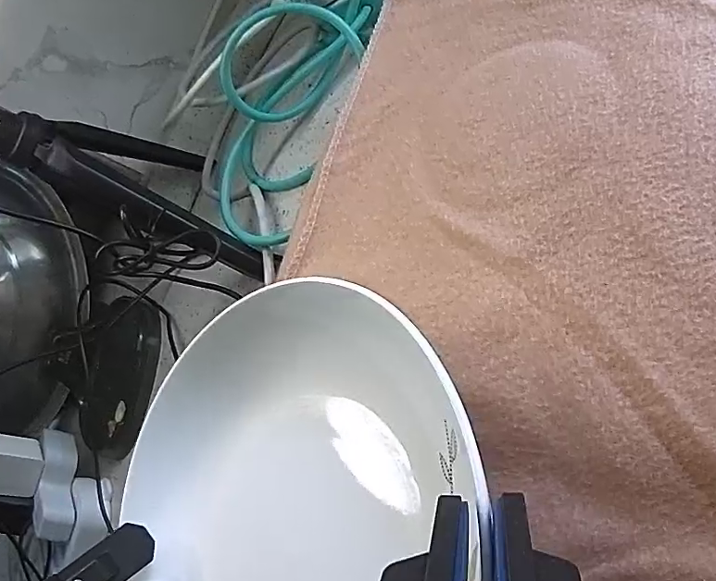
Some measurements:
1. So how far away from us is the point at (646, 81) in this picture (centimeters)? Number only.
18.1
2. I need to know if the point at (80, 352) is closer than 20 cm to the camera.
nope
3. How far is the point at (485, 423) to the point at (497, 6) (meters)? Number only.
0.195
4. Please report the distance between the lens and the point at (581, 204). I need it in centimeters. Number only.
18.4
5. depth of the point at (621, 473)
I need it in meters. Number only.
0.146
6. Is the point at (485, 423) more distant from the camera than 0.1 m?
yep
